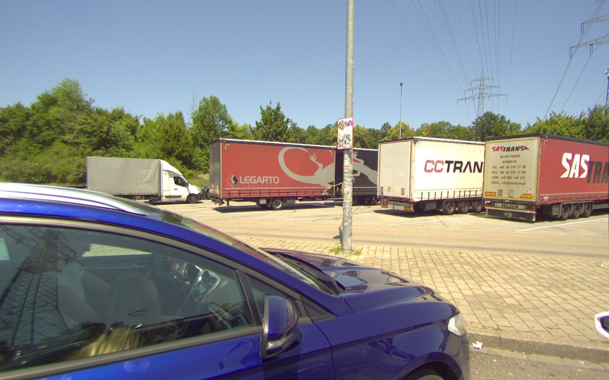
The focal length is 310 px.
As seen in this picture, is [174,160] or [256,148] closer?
[256,148]

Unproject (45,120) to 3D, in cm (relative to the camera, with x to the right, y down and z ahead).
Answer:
(-3565, -940, 4254)

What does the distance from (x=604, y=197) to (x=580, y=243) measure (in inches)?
597

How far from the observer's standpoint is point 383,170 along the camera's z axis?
57.2ft

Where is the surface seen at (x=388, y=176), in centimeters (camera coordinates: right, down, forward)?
(447, -84, 1717)

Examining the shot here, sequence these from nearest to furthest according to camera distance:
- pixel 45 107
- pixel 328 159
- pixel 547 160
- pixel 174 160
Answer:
pixel 547 160
pixel 328 159
pixel 174 160
pixel 45 107

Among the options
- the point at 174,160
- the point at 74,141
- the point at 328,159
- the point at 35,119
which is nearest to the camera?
the point at 328,159

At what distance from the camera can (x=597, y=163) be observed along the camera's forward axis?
695 inches

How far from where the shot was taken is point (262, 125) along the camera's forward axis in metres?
43.1

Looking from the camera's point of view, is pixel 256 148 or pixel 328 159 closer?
pixel 256 148

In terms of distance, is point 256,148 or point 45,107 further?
point 45,107

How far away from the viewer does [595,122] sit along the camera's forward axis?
35.8m

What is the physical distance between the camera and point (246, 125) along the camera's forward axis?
151 ft

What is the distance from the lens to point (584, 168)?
16805mm

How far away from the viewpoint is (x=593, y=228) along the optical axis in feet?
41.5

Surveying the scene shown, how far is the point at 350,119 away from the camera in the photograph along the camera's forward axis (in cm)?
639

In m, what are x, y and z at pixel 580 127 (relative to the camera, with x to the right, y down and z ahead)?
(32.03, -7.31, 36.52)

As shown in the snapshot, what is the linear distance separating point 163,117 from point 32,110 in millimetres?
15554

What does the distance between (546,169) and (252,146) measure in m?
15.0

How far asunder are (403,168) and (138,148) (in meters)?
33.6

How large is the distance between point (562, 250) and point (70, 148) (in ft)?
140

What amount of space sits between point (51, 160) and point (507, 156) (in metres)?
35.7

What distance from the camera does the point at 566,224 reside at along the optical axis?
541 inches
